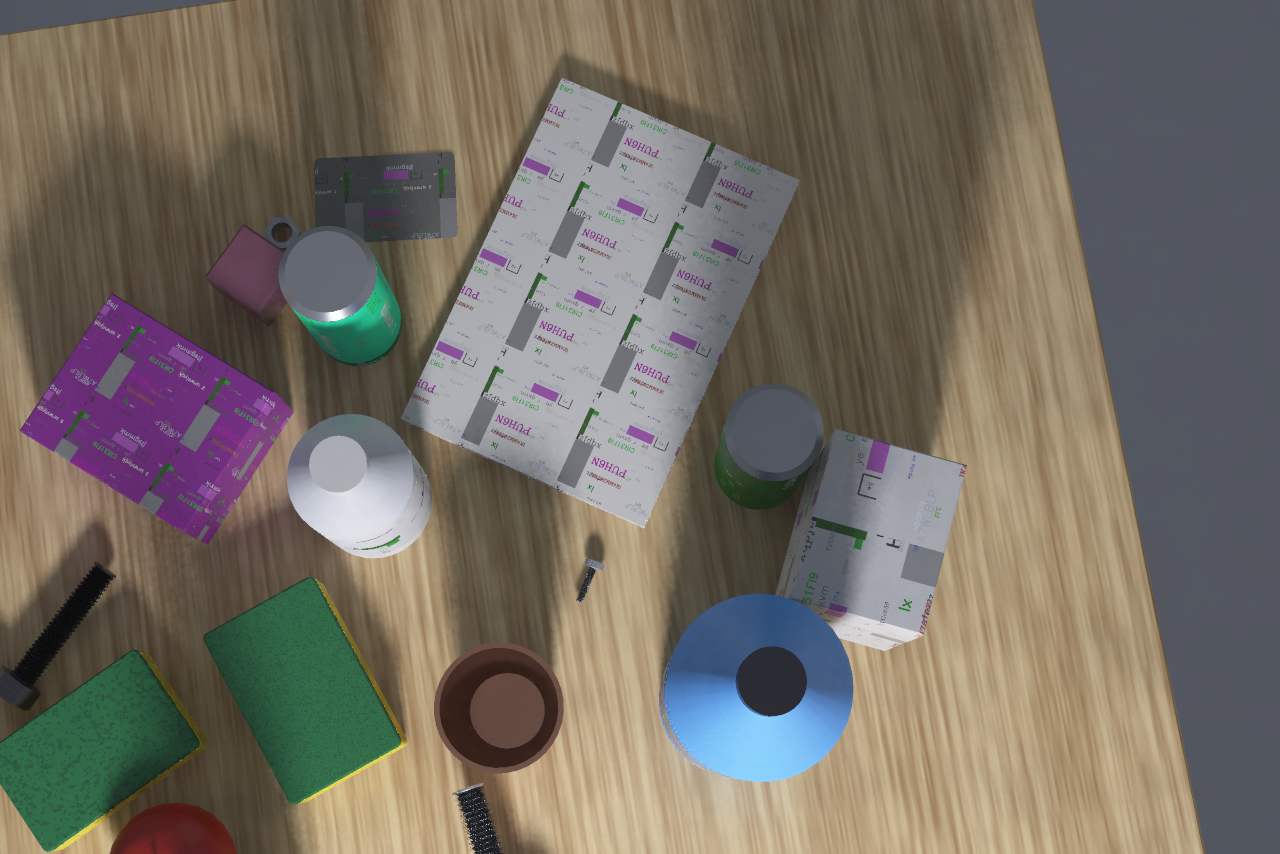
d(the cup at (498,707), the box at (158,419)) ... 25.6 centimetres
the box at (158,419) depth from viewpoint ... 112.0 centimetres
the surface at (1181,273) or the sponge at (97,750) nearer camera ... the sponge at (97,750)
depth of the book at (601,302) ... 119.1 centimetres
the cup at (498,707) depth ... 115.7 centimetres
